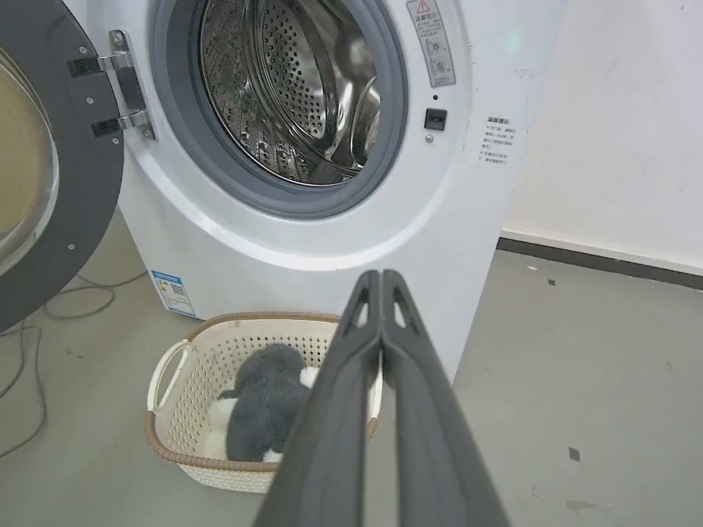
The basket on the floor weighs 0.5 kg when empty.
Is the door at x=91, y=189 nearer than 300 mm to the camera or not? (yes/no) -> no
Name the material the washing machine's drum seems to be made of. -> The drum seems to be made of shiny perforated metal.
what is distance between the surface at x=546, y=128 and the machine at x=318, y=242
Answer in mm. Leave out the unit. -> 613
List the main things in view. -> Washing machine, basket, plush toy, gripper, cable, wall, floor
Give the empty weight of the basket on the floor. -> 0.5 kg
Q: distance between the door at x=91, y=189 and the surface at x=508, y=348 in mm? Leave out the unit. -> 775
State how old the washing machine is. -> Can't tell from the photo
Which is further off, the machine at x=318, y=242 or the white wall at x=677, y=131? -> white wall
